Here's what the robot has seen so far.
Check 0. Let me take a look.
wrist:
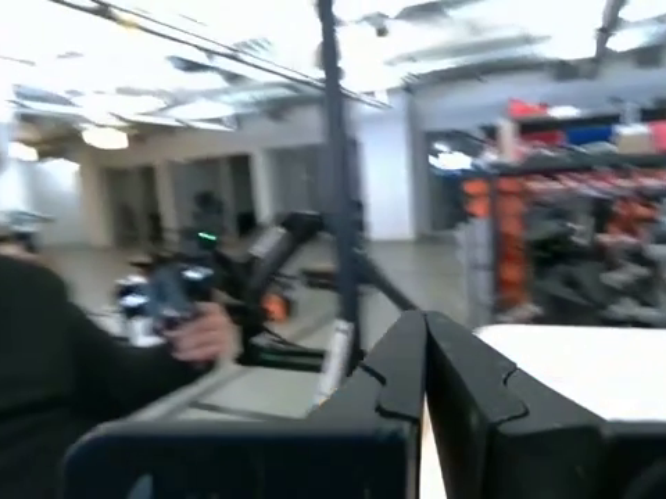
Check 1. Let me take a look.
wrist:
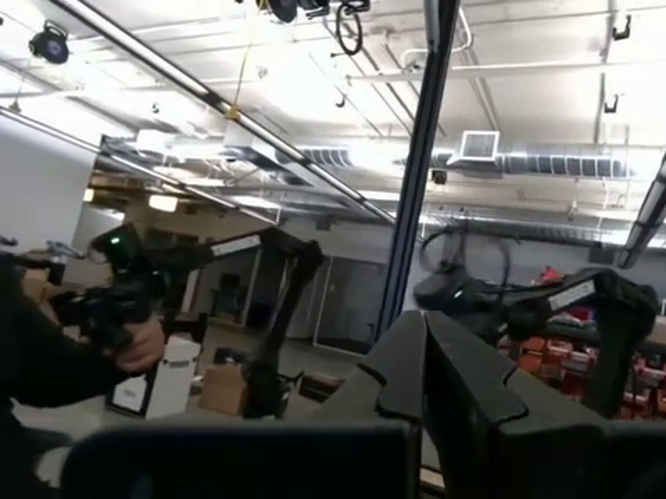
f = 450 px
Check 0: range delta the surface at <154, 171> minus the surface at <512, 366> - 216 inches
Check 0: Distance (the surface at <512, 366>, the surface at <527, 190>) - 98 inches
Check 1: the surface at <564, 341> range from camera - 87 inches
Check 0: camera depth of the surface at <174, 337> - 30 inches
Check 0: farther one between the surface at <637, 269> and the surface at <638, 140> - the surface at <638, 140>
